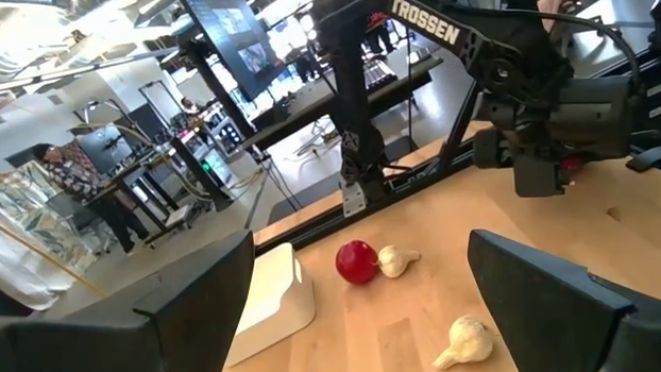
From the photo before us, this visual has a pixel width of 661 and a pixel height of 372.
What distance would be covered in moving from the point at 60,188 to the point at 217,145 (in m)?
2.07

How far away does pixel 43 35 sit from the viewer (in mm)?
4264

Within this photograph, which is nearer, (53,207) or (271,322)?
(271,322)

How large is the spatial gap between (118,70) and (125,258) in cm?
258.1

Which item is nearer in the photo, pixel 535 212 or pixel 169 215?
pixel 535 212

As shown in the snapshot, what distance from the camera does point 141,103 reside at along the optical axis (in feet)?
15.56

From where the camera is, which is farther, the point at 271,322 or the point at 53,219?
the point at 53,219

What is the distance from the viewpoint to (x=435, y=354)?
39.2cm

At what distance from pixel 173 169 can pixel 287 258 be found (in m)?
4.34

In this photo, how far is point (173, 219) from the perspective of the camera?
172.04 inches

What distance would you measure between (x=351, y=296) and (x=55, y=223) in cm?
543.4

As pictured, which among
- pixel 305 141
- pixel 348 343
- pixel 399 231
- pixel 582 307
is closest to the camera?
pixel 582 307

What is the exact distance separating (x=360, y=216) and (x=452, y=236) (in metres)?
0.23

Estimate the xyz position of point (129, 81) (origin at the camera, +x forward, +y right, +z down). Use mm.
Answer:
(4851, -2828, -1472)

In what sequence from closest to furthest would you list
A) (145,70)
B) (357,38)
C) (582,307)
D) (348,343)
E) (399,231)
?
1. (582,307)
2. (348,343)
3. (357,38)
4. (399,231)
5. (145,70)

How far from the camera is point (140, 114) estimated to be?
4.51m

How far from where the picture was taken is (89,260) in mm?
4747

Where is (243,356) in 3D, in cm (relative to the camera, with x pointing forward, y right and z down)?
(54.8, -13.8, 27.3)

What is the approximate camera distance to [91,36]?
4566mm

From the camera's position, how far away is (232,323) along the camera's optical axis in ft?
0.30

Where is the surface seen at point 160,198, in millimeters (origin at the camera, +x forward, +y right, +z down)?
(4527, -2219, 160)

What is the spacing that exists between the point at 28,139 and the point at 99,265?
1.89 m

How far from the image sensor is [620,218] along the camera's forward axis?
16.04 inches
